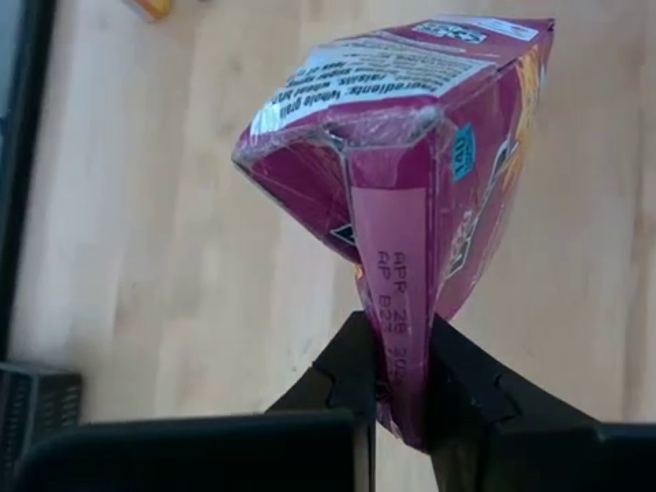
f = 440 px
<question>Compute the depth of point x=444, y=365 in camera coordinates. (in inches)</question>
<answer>about 3.0 inches</answer>
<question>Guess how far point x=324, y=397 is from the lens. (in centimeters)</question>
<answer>about 6.5 centimeters</answer>
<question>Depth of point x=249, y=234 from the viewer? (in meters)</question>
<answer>about 0.340 meters</answer>
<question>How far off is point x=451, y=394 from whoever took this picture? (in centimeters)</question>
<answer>about 7.1 centimeters</answer>
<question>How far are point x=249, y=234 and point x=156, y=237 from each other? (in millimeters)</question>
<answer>about 84 millimeters</answer>
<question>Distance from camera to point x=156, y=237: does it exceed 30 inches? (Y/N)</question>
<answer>N</answer>
